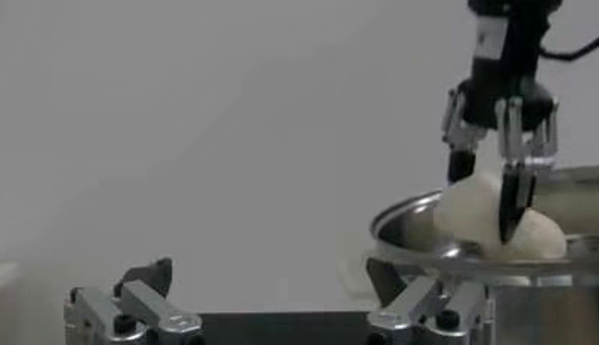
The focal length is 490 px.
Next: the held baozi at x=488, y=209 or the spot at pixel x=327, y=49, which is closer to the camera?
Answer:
The held baozi at x=488, y=209
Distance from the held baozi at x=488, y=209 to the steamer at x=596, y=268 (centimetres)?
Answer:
12.4 centimeters
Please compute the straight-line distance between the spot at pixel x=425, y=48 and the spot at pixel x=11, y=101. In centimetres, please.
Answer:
59.6 centimeters
